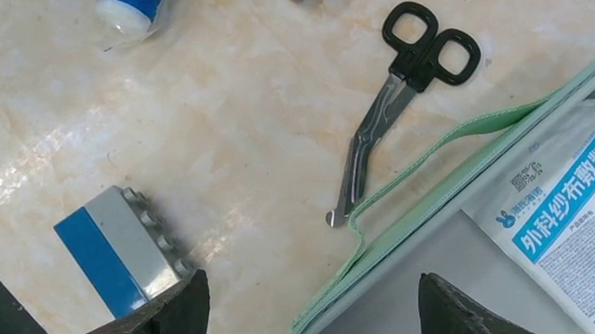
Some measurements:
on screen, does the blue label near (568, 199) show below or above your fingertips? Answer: The blue label near (568, 199) appears above the fingertips in the picture.
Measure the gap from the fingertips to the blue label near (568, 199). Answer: 16.5 cm away.
